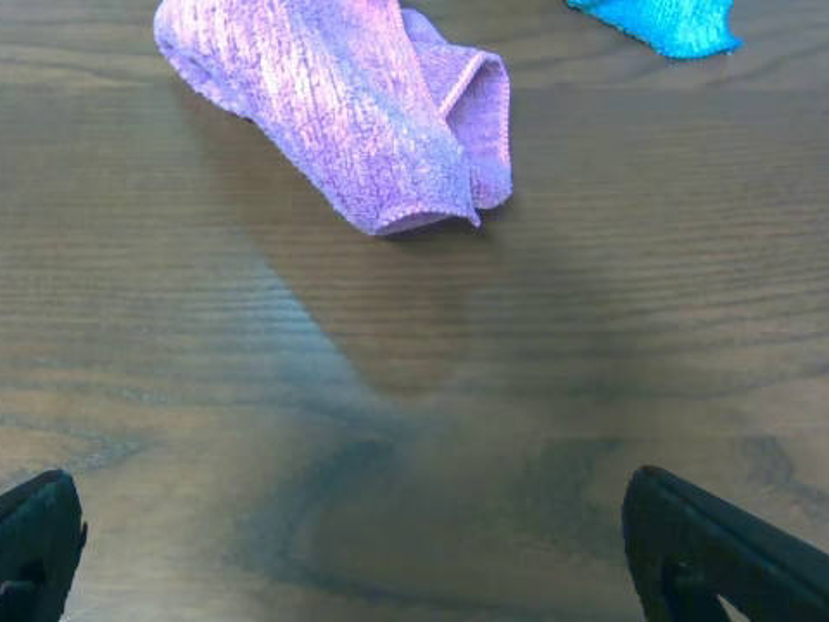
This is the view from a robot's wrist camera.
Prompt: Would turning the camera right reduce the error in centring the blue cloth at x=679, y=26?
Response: yes

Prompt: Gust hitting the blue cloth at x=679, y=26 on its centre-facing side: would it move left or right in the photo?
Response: right

